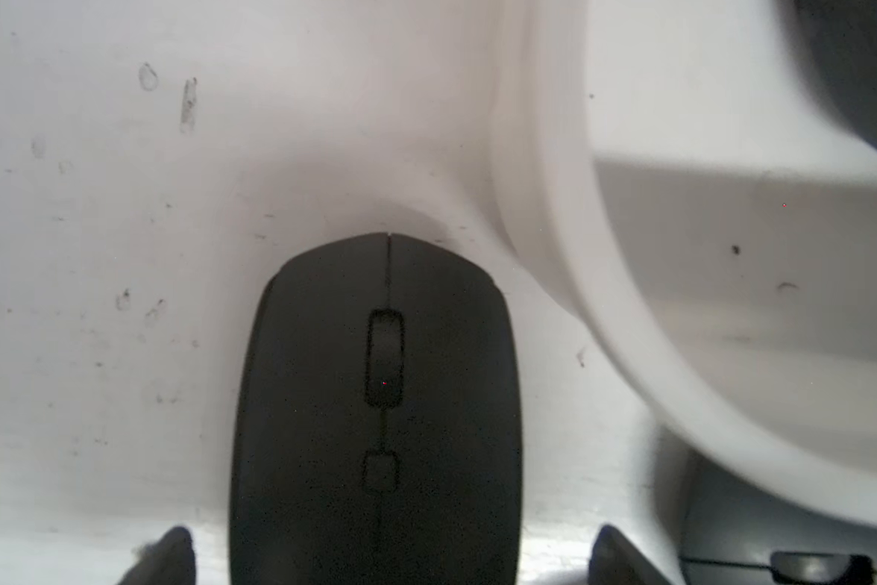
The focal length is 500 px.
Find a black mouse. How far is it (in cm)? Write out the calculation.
Pixel: (374, 504)
Opposite edges: (233, 471), (520, 485)
Span in pixels = √((520 - 233)² + (485 - 471)²) = 287 px
True span ≈ 5.6 cm
Depth = focal length × true span / span in pixels = 500 × 5.6 / 287 = 9.8 cm
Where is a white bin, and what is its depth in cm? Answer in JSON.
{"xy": [852, 314], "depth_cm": 12.0}
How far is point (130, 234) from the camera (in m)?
0.117
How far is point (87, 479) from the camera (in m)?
0.118
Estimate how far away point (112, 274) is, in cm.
11.7
